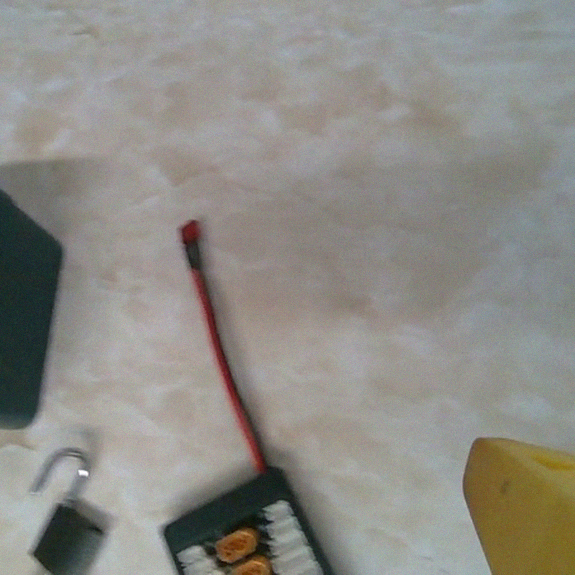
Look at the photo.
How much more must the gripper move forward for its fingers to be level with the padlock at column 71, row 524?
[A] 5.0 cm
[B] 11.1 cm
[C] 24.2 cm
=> B
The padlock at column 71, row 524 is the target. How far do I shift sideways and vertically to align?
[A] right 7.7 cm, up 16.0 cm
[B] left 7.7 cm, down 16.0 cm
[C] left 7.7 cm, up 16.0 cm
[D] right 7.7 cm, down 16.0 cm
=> B
